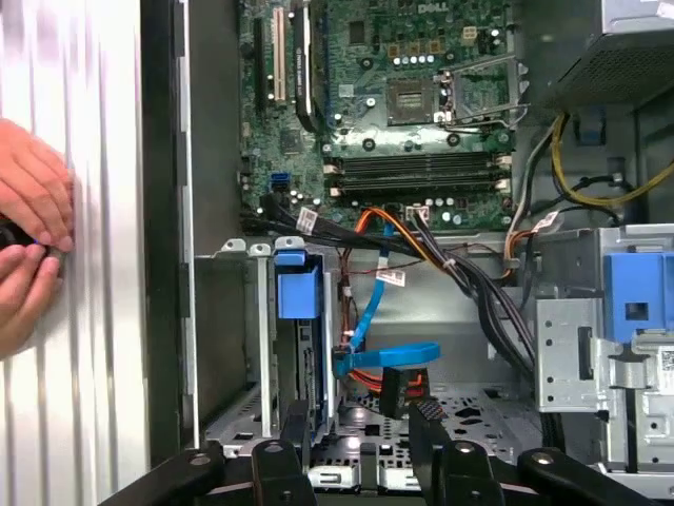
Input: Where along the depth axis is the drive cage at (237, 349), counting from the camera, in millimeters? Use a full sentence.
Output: The distance between the lens and the drive cage at (237, 349) is 377 millimeters.
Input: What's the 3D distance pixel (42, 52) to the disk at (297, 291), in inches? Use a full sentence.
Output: The real-world distance between pixel (42, 52) and the disk at (297, 291) is approximately 16.9 inches.
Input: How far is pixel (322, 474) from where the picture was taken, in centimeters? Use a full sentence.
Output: The camera is separated from pixel (322, 474) by 23.2 centimeters.
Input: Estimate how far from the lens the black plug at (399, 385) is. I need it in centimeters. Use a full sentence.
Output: The distance from the camera to the black plug at (399, 385) is 20.9 centimeters.
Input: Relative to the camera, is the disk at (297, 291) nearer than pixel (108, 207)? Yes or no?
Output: Yes
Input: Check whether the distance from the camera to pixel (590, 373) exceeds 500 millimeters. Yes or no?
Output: No
